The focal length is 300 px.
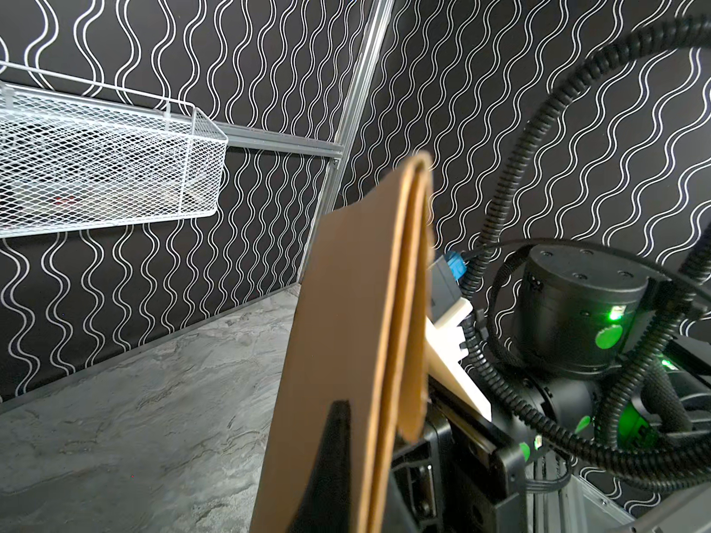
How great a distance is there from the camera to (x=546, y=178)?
0.580 m

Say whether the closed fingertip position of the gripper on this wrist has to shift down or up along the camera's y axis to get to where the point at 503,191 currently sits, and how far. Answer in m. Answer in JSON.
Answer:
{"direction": "up", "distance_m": 0.082}

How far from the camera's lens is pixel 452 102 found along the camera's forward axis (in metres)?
0.654

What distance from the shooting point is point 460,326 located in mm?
160

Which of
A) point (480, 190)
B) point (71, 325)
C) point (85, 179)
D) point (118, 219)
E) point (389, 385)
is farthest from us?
point (480, 190)

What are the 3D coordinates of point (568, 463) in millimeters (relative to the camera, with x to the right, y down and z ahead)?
(117, 102, 170)

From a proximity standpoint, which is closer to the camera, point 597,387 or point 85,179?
point 597,387

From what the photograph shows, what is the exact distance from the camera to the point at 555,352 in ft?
0.580

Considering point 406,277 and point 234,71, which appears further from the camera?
point 234,71

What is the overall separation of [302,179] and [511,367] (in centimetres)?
69.4

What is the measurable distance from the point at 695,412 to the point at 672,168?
1.615 ft

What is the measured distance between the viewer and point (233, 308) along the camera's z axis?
75.5 cm

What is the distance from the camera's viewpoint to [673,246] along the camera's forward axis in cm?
50.0

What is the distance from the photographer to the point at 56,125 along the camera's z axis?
0.843 feet

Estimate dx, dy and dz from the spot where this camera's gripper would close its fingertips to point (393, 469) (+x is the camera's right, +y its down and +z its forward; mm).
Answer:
(20, 51, 60)

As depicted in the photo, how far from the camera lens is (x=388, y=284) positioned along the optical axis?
0.081 metres

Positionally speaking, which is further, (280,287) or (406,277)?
(280,287)

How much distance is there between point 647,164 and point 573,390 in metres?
0.530

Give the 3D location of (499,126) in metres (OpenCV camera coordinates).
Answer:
(0.299, -0.274, 0.608)

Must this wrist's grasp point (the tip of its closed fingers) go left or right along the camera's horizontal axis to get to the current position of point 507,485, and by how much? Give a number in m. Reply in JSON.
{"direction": "right", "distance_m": 0.071}

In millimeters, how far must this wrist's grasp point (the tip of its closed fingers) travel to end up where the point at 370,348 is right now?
30

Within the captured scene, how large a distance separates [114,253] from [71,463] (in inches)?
10.81

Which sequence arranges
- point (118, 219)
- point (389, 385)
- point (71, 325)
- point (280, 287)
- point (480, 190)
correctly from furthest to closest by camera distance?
point (280, 287) > point (480, 190) > point (71, 325) > point (118, 219) > point (389, 385)

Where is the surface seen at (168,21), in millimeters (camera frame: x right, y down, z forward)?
(-261, -319, 400)

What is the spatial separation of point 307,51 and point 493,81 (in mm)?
391

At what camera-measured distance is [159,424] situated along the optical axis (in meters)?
0.469

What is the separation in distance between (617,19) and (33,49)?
0.825 m
